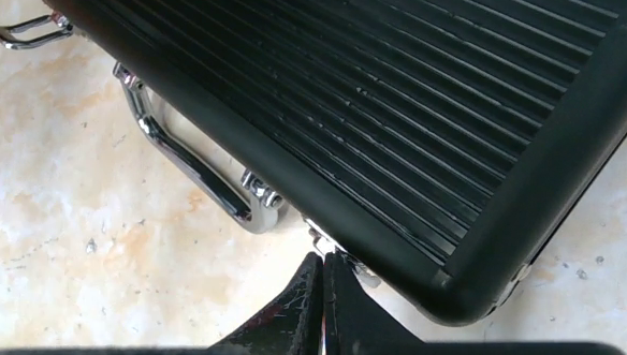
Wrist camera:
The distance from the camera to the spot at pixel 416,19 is 13 centimetres.
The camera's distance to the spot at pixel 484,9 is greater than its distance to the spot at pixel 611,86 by 2 centimetres.
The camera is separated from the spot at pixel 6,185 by 33 centimetres.
